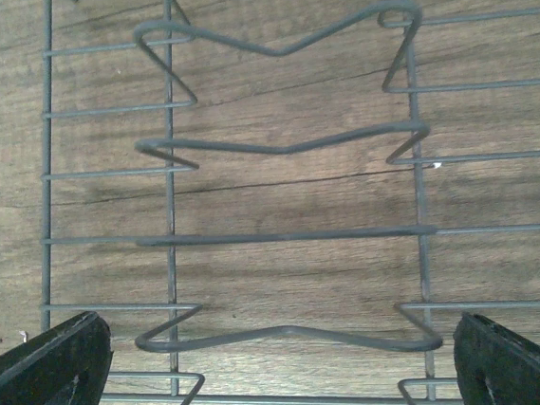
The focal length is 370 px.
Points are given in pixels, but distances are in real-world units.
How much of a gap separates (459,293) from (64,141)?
215mm

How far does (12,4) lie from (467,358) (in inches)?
10.60

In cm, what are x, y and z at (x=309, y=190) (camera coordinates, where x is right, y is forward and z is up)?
(2.0, 18.1, 0.6)

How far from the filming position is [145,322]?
0.190 metres

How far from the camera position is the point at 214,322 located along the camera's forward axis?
0.608 feet

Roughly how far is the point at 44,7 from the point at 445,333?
0.883 feet

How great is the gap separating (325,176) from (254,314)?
0.076 m

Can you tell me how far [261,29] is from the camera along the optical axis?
188 millimetres

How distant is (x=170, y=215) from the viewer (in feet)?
0.597

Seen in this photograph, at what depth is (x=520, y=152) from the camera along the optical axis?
0.156m

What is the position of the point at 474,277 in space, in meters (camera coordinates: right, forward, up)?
(0.096, 0.170, -0.035)

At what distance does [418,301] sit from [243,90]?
134 mm

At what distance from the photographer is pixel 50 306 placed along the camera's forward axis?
0.598 ft

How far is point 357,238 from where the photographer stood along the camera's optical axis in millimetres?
178

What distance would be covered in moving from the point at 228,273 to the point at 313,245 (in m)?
0.045

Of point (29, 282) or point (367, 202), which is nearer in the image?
point (367, 202)

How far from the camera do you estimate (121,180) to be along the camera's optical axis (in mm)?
195

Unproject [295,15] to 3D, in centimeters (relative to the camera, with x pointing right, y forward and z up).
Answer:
(1.3, 18.6, 9.4)

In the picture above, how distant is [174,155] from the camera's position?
0.628ft
